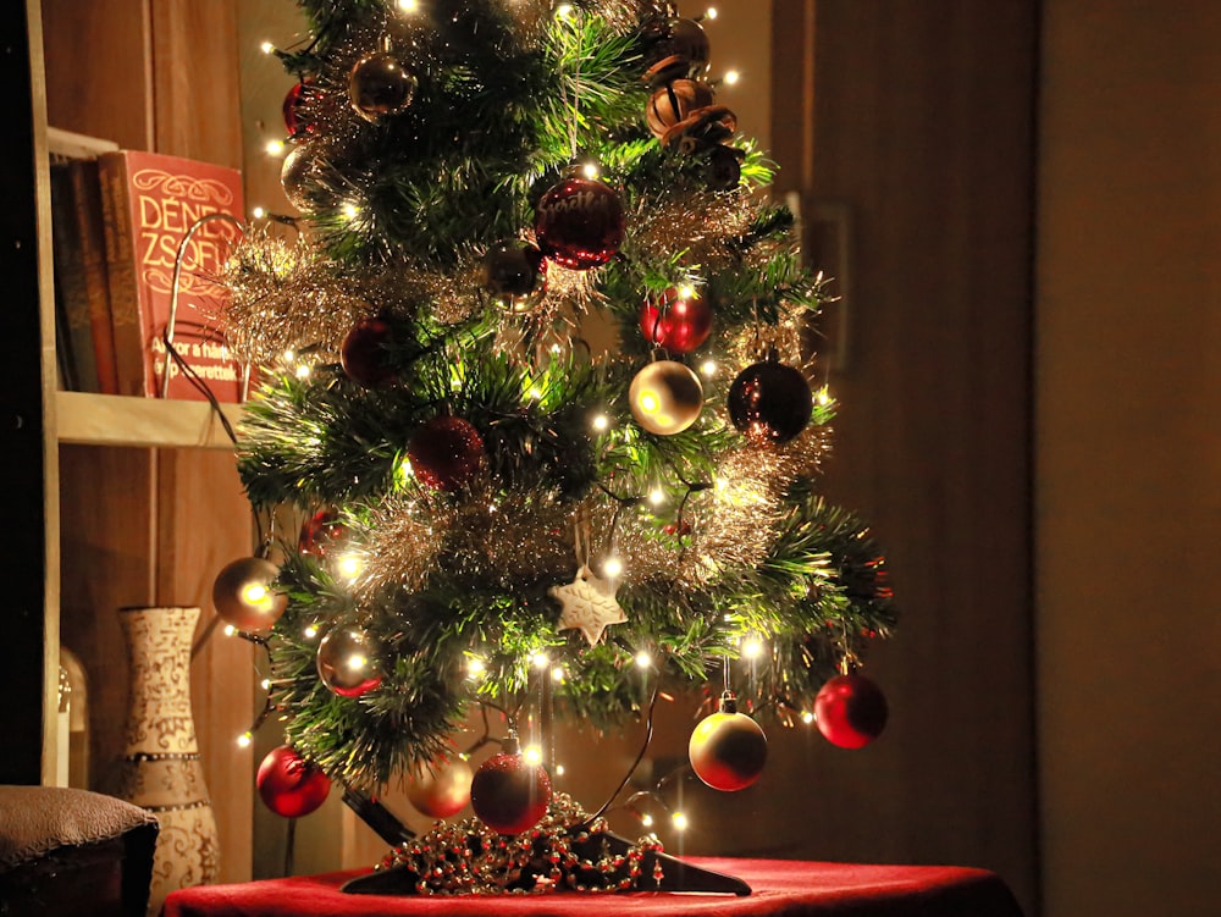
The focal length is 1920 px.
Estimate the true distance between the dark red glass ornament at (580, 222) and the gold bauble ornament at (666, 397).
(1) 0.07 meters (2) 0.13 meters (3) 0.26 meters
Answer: (2) 0.13 meters
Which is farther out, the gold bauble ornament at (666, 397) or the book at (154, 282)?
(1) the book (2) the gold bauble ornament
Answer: (1) the book
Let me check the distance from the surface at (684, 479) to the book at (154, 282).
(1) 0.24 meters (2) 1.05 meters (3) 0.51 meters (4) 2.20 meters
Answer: (3) 0.51 meters
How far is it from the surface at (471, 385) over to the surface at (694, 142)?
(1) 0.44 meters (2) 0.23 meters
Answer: (2) 0.23 meters
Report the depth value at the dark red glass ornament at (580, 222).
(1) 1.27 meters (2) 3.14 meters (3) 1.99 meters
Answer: (1) 1.27 meters
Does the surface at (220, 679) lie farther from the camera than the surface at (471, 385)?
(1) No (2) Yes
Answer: (2) Yes
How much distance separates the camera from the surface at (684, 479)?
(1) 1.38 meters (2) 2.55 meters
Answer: (1) 1.38 meters
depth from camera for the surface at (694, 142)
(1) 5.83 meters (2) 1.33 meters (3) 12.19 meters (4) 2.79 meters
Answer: (2) 1.33 meters
